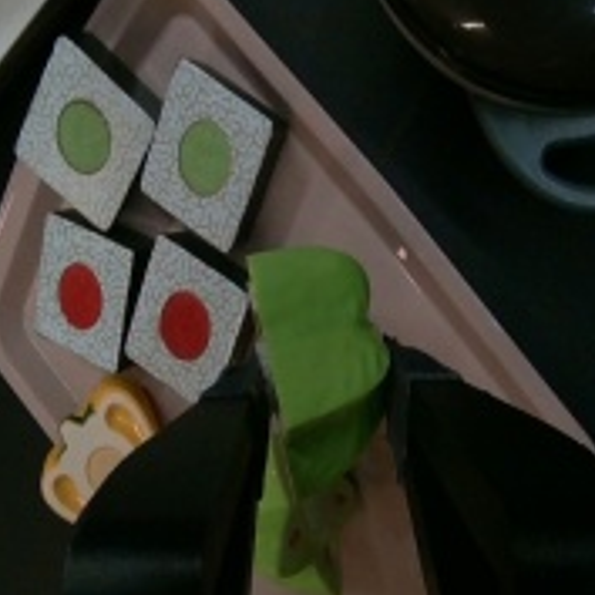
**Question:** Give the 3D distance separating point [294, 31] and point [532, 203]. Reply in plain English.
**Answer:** About 9 centimeters.

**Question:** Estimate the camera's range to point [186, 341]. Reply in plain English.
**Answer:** Its depth is about 18 centimeters.

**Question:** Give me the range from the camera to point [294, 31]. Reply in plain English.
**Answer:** Estimated at 18 centimeters.

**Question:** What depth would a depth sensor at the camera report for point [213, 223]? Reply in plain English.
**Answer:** Around 17 centimeters.

